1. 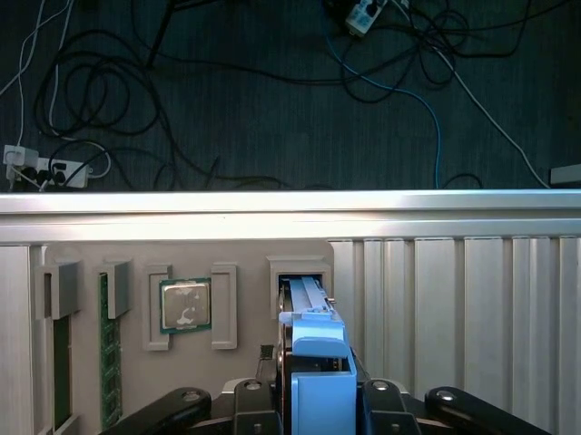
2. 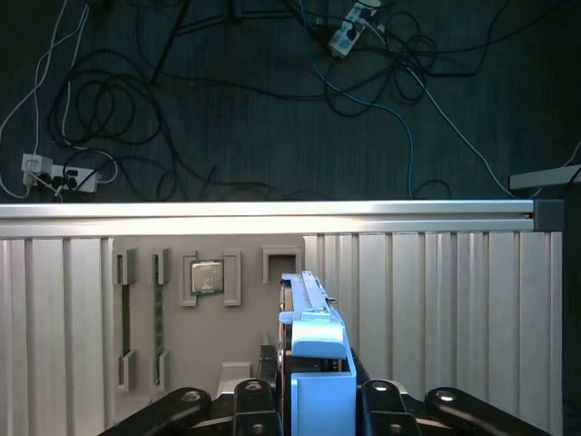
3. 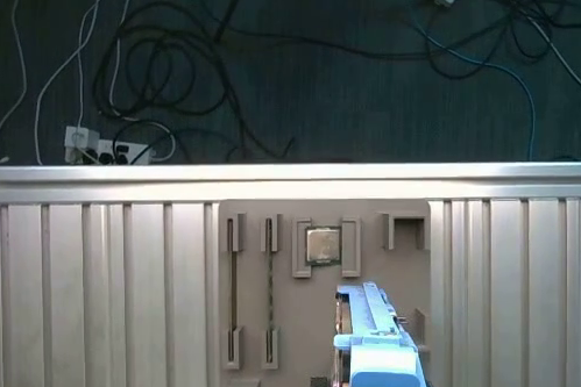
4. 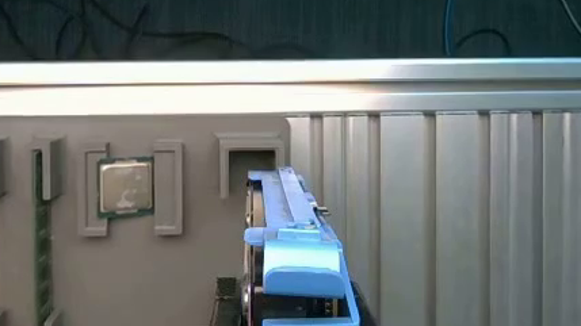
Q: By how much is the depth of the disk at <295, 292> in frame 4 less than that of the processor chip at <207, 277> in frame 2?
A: 10.5 inches
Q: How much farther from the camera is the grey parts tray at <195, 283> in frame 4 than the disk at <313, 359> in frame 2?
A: 9.0 inches
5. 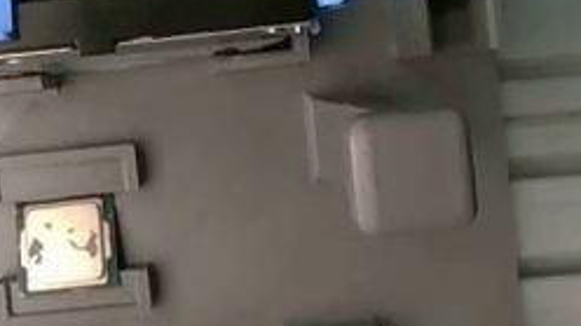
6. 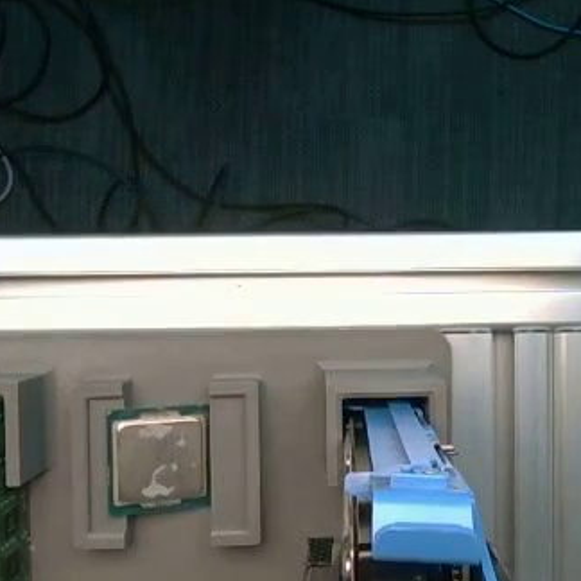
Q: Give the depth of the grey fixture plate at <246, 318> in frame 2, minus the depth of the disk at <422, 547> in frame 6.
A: 11.0 inches
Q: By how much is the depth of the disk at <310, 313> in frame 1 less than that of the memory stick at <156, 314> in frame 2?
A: 9.4 inches
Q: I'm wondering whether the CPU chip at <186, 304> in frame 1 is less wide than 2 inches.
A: yes
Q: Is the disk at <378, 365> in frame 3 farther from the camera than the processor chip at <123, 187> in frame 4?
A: no
